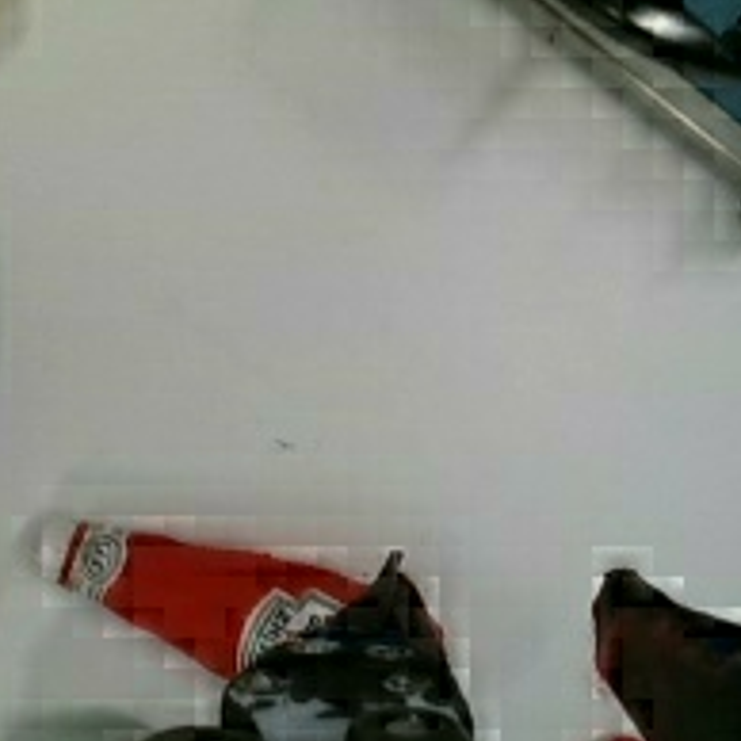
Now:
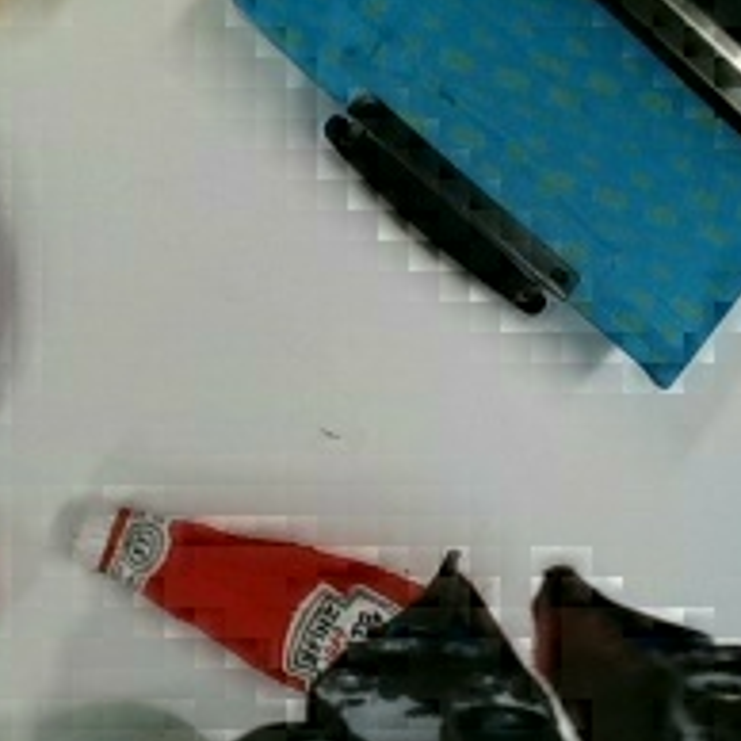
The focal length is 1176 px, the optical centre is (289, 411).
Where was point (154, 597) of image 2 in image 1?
[113, 607]
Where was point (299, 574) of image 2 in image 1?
[253, 580]
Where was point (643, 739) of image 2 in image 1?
on the gripper
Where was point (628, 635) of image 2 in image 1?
on the gripper
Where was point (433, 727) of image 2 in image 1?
on the gripper
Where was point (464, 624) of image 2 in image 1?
on the gripper
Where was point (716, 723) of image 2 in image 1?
on the gripper
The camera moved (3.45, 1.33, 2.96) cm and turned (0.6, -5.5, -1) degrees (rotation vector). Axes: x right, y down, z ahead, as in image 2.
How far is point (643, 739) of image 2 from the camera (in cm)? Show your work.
Same point in image 1: it moves with the camera, so can't triangulate
Estimated depth: about 13.7 cm
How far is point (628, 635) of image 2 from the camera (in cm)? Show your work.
Same point in image 1: it moves with the camera, so can't triangulate
Estimated depth: about 14.5 cm
